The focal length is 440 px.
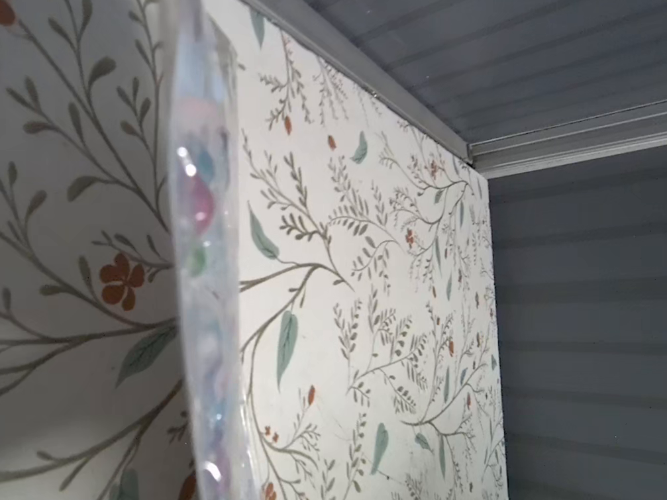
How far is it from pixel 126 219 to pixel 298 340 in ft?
0.34

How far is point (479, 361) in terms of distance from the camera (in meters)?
0.52

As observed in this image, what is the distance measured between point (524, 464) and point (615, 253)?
26.4 cm

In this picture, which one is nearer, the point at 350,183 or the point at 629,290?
the point at 350,183

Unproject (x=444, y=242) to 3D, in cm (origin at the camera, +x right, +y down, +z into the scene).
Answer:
(9.0, -0.5, 43.4)

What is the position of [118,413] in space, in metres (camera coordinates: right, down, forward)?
(-0.060, 0.043, 0.112)

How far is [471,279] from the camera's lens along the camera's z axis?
0.51 meters

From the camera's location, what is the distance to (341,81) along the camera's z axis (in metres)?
0.27

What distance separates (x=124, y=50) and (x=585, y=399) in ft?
2.11

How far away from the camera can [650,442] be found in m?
0.59

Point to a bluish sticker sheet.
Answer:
(204,299)

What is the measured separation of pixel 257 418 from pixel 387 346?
0.467 ft

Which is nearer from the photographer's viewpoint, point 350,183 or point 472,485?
point 350,183

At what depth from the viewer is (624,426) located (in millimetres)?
601

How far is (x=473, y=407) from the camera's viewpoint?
48.2 cm

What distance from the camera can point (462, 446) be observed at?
0.43m

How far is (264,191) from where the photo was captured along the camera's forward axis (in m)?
0.19

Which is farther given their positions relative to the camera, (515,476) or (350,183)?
(515,476)
